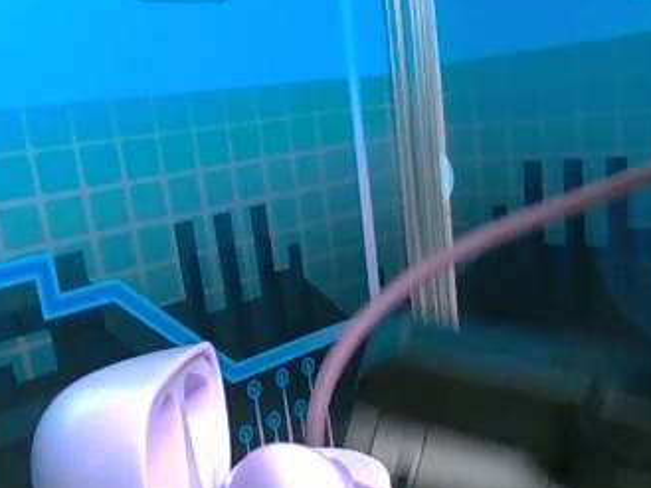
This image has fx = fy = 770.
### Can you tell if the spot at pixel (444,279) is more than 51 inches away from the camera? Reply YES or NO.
NO

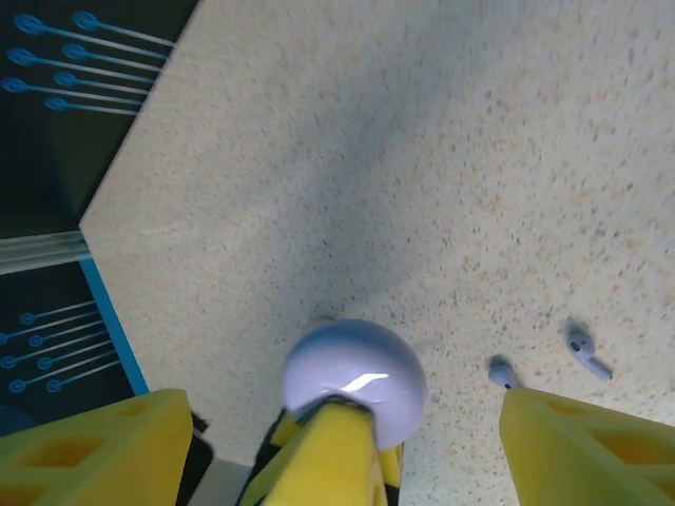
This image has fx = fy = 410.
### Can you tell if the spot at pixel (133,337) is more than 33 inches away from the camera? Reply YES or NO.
NO

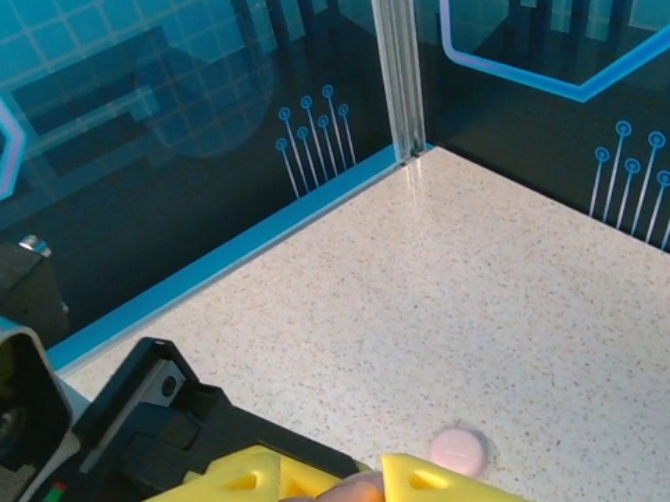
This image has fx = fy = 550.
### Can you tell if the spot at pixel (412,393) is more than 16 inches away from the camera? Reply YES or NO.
YES

